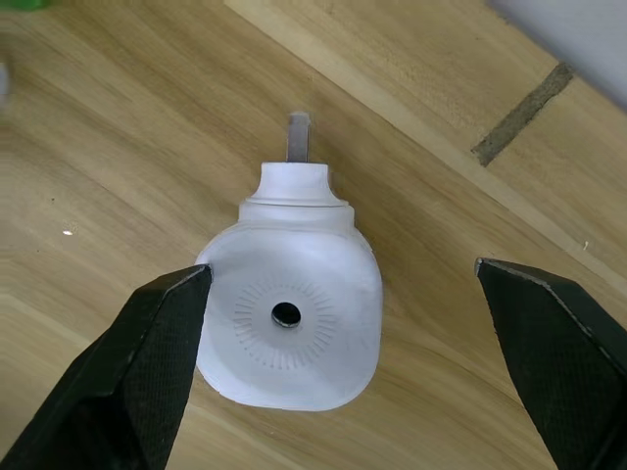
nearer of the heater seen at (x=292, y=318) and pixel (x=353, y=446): The heater seen at (x=292, y=318)
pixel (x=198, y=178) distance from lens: 13.9 cm
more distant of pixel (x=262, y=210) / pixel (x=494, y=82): Pixel (x=494, y=82)
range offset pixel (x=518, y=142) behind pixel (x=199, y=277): 5.2 cm
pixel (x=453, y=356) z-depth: 15.6 cm
